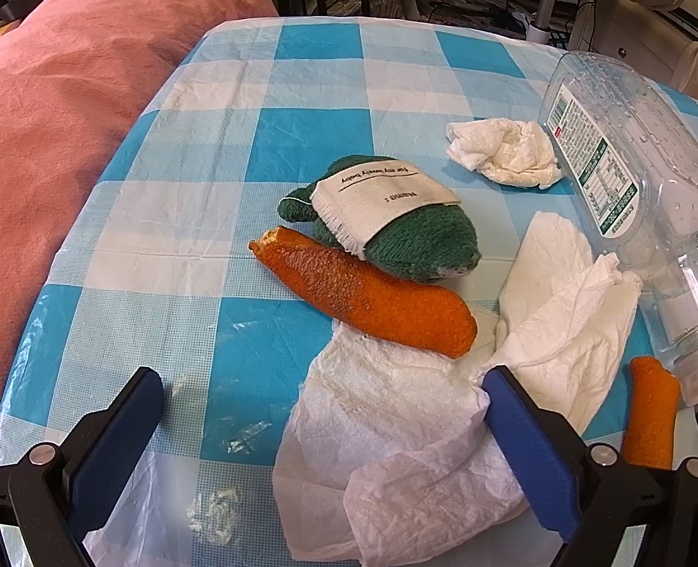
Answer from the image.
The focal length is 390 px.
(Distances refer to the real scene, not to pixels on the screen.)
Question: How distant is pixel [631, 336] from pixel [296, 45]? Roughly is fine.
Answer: 10 inches.

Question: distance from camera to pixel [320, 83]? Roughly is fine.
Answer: 8 inches.

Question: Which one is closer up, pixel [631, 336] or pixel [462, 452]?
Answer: Pixel [462, 452].

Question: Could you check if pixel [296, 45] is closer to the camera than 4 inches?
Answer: No.

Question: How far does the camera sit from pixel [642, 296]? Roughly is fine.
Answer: 5 inches.

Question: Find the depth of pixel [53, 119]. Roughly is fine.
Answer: 6 inches.

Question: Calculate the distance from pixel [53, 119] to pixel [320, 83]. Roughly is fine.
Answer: 6 inches.

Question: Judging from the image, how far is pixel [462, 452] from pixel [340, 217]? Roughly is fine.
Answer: 3 inches.

